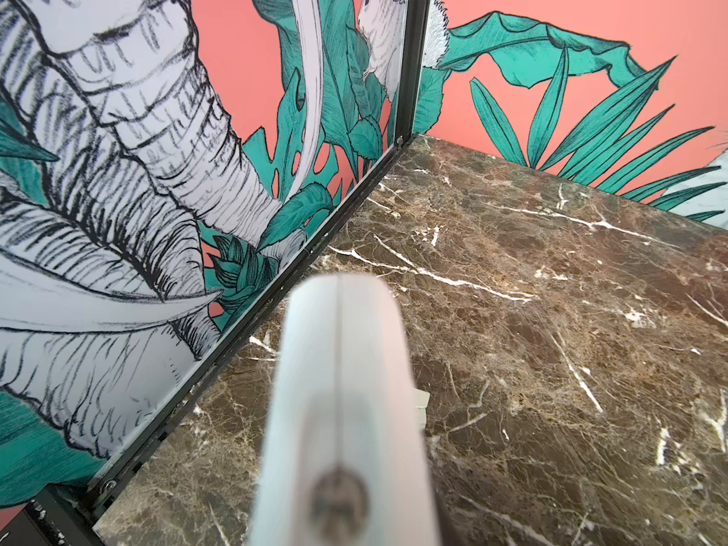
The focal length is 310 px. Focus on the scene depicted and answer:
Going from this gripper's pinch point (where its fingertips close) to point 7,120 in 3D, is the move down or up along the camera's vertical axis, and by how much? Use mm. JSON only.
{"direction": "up", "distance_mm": 126}

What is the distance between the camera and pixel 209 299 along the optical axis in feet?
1.18

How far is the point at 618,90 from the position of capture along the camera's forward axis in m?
0.47

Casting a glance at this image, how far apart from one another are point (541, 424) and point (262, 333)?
0.32m

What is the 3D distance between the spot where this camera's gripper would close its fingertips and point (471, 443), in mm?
260

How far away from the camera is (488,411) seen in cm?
32.5

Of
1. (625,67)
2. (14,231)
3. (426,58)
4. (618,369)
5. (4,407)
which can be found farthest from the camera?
(426,58)

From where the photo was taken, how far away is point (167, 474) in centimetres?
7.4

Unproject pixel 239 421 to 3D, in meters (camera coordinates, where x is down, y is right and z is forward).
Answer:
(0.140, -0.126, 0.312)

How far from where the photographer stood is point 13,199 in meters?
0.18

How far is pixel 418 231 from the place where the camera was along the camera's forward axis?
47.3cm

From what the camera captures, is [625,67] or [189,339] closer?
[189,339]

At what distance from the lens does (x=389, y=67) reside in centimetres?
53.6

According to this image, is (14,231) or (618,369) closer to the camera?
(14,231)

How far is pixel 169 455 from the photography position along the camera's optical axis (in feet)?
0.95

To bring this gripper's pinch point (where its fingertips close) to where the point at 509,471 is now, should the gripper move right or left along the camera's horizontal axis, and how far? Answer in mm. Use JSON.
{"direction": "right", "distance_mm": 138}

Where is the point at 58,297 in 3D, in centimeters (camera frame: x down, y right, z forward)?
(1.7, -22.3, 22.0)

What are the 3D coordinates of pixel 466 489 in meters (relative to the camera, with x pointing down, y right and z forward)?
(0.183, 0.093, 0.285)

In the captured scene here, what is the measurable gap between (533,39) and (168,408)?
2.330 ft

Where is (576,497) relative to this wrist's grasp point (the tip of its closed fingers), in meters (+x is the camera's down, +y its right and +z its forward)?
(-0.001, 0.050, -0.025)

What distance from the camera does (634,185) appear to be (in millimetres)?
545

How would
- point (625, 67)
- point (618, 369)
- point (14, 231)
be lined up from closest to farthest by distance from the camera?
point (14, 231)
point (618, 369)
point (625, 67)

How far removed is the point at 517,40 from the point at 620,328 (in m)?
0.44

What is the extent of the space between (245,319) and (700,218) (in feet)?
2.49

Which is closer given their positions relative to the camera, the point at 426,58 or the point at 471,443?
the point at 471,443

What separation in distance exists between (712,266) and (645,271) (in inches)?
4.02

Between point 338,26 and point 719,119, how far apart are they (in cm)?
55.5
